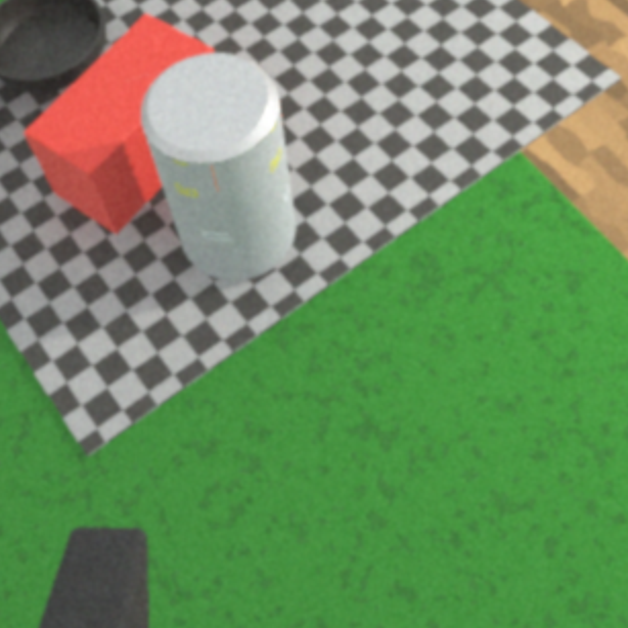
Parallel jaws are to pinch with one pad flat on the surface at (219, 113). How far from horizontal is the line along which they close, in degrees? 90 degrees
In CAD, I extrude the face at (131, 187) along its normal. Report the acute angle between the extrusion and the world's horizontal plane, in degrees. 0 degrees
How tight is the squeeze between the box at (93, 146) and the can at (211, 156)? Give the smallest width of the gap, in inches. 1.0 inches
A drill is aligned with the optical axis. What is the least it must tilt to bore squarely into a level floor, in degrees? 26 degrees
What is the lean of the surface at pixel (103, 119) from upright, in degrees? 90 degrees
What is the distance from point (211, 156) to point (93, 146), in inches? 4.2 inches
